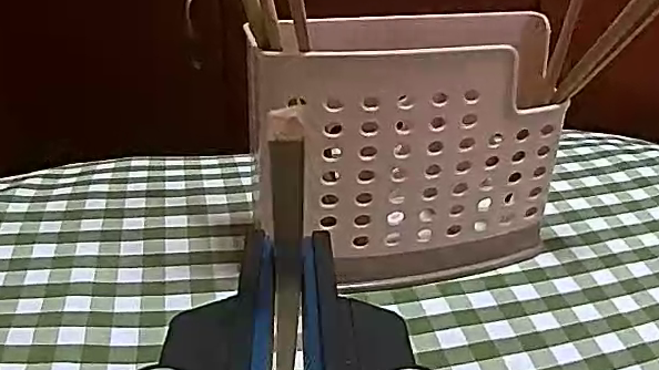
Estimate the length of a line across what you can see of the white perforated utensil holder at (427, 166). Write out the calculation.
Actual size ~ 15.7 cm
Edge pixels: (404, 17), (415, 281)
Size in pixels = sqrt((415 - 404)**2 + (281 - 17)**2) = 264 px
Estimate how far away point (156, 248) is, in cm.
42.3
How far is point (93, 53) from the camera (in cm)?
87.8
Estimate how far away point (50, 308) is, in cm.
36.0
